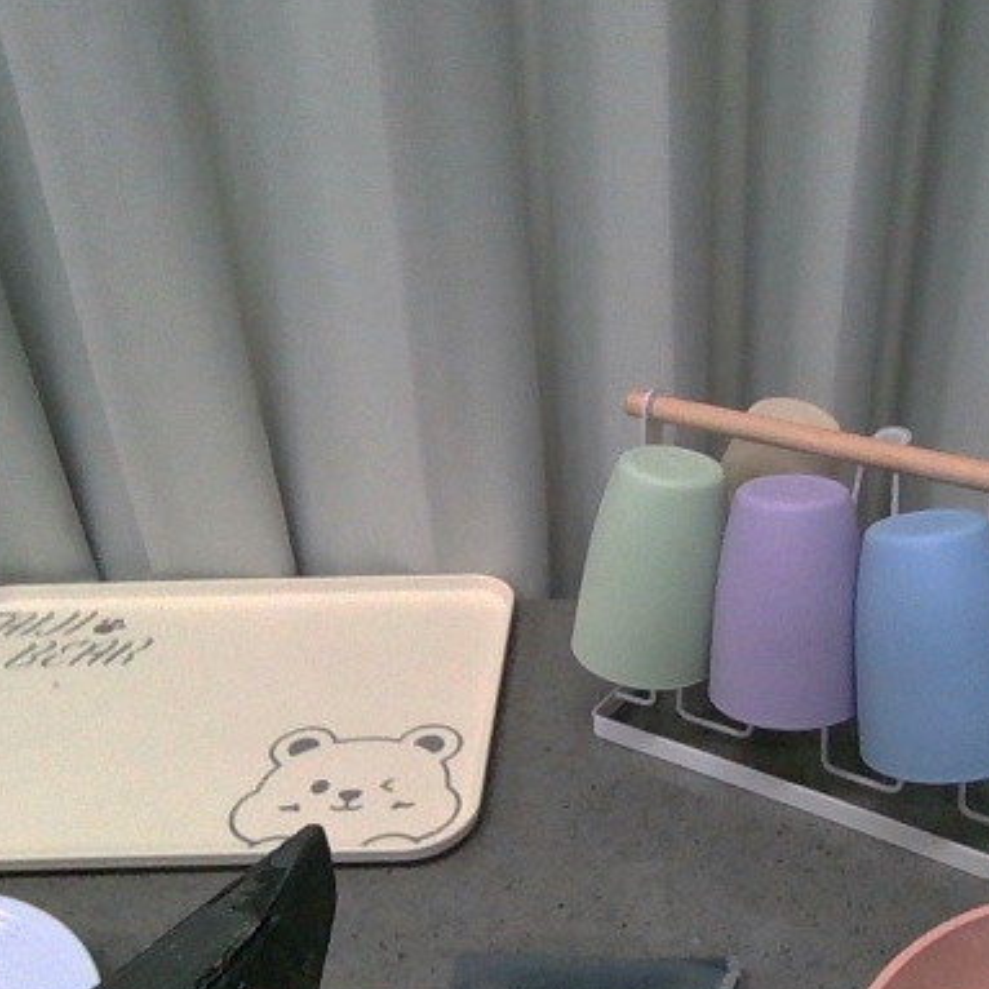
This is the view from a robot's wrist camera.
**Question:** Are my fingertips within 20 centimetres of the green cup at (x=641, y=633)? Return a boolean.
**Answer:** False

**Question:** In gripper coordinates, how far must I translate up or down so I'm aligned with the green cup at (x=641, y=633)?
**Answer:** Down 18.8 centimetres

